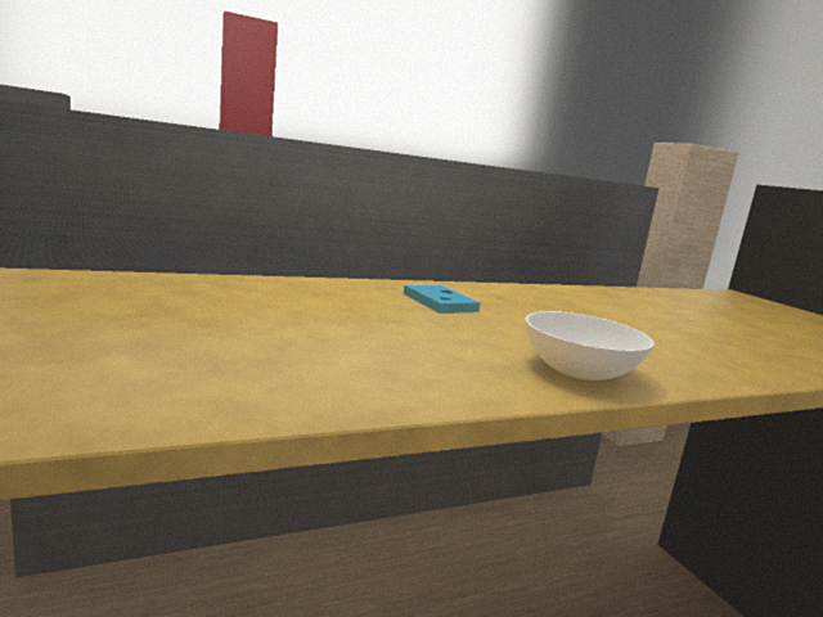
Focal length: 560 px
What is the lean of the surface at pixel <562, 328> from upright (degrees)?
27

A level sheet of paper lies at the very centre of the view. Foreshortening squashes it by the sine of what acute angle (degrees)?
15

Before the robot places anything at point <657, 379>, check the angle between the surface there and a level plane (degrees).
0

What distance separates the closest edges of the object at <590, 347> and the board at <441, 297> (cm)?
18.1

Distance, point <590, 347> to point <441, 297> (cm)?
34.8

